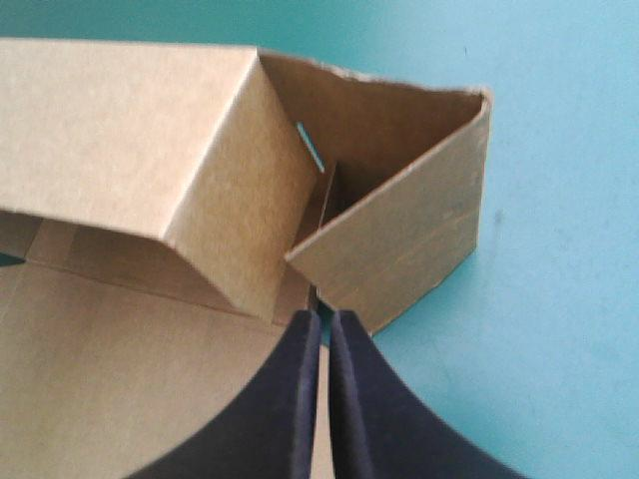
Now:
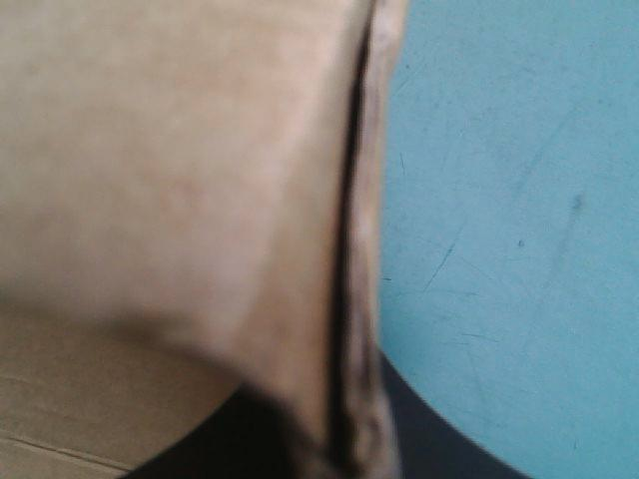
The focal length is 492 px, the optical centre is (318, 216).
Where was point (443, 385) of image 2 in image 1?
[419, 371]
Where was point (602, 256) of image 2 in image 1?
[522, 255]
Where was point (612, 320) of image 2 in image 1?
[540, 301]
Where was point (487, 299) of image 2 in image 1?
[442, 301]
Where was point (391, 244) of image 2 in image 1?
hidden
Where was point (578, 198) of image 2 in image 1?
[495, 216]
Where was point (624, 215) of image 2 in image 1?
[533, 222]
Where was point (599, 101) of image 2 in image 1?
[498, 147]
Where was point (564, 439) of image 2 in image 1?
[521, 401]
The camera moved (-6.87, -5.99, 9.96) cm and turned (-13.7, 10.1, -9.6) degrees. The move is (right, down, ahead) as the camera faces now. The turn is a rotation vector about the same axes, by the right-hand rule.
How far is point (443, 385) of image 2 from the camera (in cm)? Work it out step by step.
Match in image 1: (419, 371)
Lens distortion: small
Without the rotation = (419, 371) rotated by (13.7, -10.1, 9.6) degrees = (312, 254)
Disparity in x = 312 - 443 = -131 px
Pixels from centre = 312 - 318 = -6 px
Depth = (focal length × move right - pixels from centre × move ahead) / disparity = (492 × (-6.87) - (-6) × 9.96) / (-131) = (-3380.04 - (-59.76)) / (-131) = -3320.28 / (-131) = 25.3 cm
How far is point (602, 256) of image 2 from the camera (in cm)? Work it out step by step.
Match in image 1: (522, 255)
Lens distortion: small
Without the rotation = (522, 255) rotated by (13.7, -10.1, 9.6) degrees = (428, 163)
Disparity in x = 428 - 602 = -174 px
Pixels from centre = 428 - 318 = 110 px
Depth = (focal length × move right - pixels from centre × move ahead) / disparity = (492 × (-6.87) - 110 × 9.96) / (-174) = (-3380.04 - 1095.6) / (-174) = -4475.64 / (-174) = 25.7 cm
